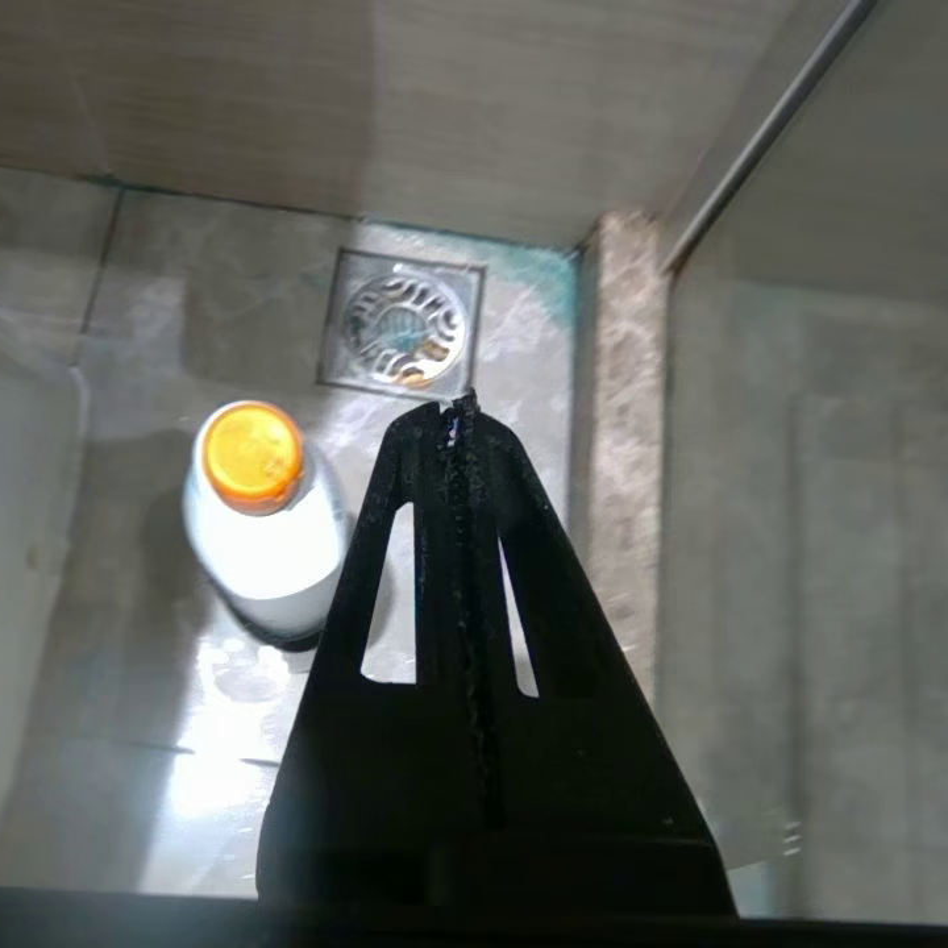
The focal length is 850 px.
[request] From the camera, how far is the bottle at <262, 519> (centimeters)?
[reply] Roughly 27.6 cm.
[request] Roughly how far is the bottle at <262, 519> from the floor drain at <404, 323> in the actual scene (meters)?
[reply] Roughly 0.331 m in a straight line.
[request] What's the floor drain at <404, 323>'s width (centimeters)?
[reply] Around 10.4 cm, I'd say.
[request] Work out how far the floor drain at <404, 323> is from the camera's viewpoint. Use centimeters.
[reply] Close to 57.9 cm.
